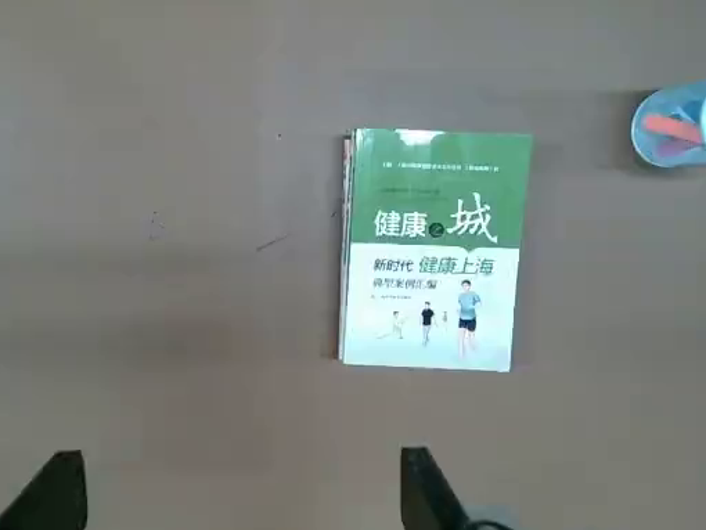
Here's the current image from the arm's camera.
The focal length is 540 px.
width across the green-and-white book: 180 mm.
the pen cup at (677, 126) / the green-and-white book at (431, 249) distance: 276 mm.
the green-and-white book z-depth: 540 mm.
